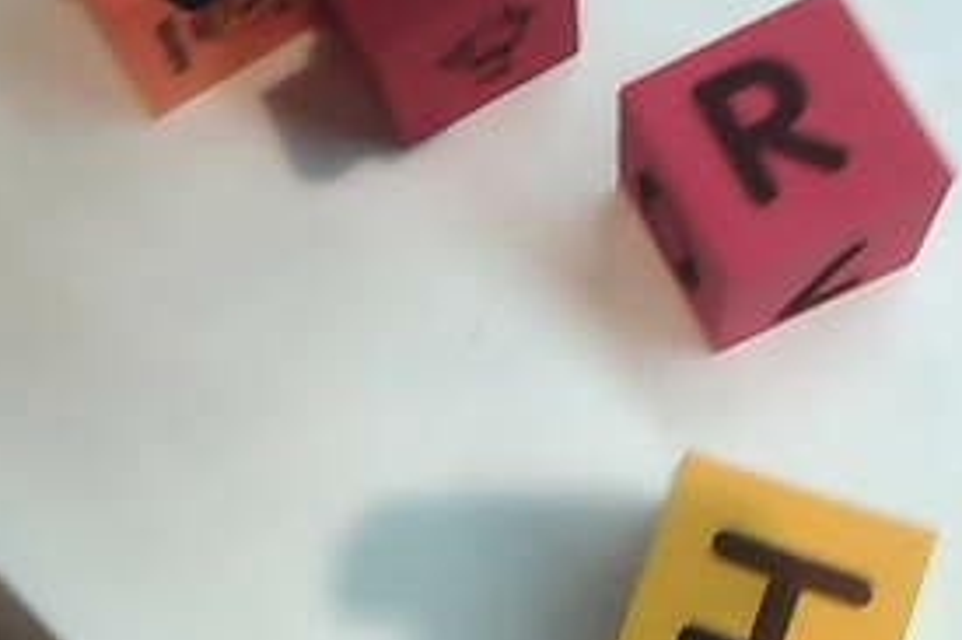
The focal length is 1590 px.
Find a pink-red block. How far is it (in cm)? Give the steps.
Position in the image: (788, 180)
Edges: (651, 233), (907, 104)
Span in the image = sqrt((907 - 651)^2 + (233 - 104)^2) = 287 px
Real span ≈ 6.1 cm
Depth = focal length * real span / span in the image = 1590 * 6.1 / 287 = 33.8 cm
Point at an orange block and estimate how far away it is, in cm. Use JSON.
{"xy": [173, 50], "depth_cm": 38.7}
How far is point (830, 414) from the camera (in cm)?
36.4
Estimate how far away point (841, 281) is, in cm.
35.7
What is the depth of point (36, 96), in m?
0.412
